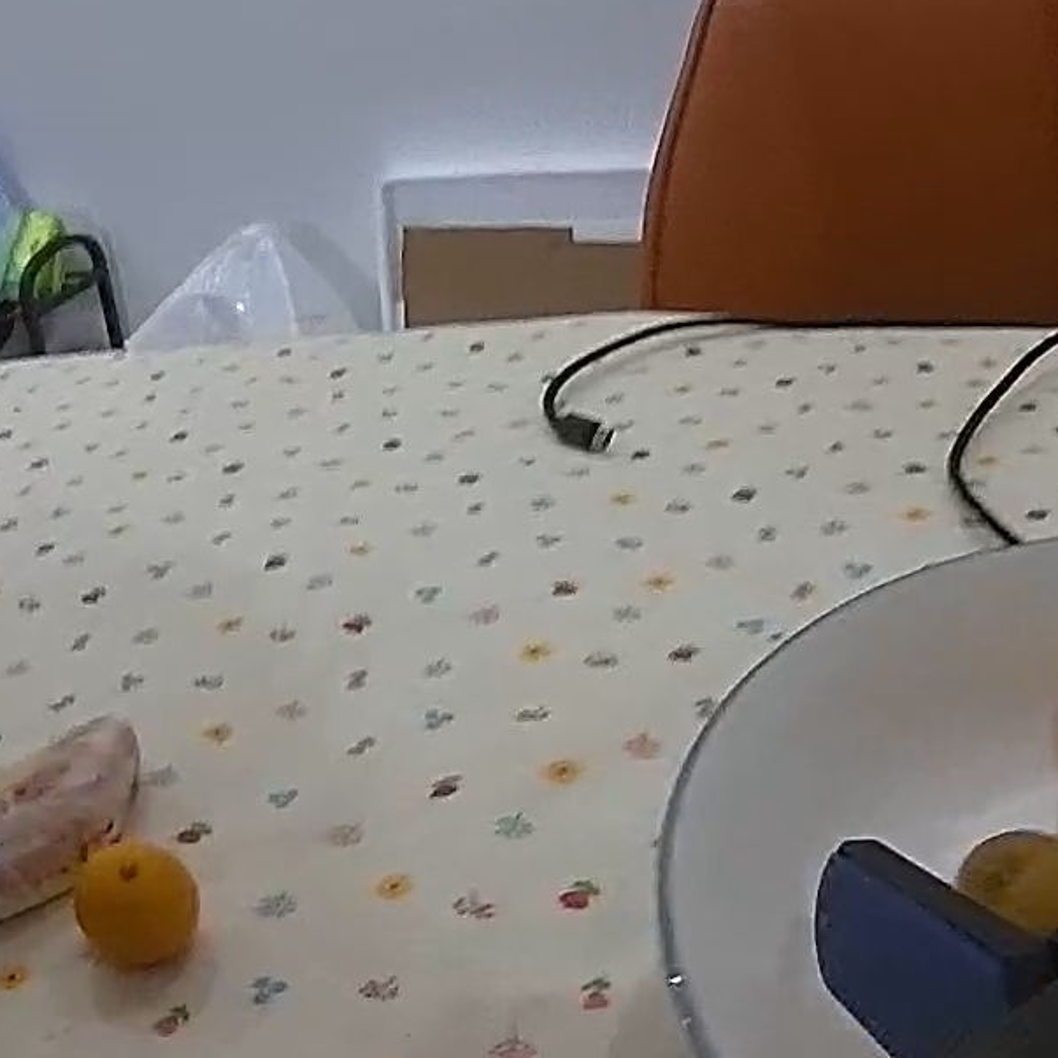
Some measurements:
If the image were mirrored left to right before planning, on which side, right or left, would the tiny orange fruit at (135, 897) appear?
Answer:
Right
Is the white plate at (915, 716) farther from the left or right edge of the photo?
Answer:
Left
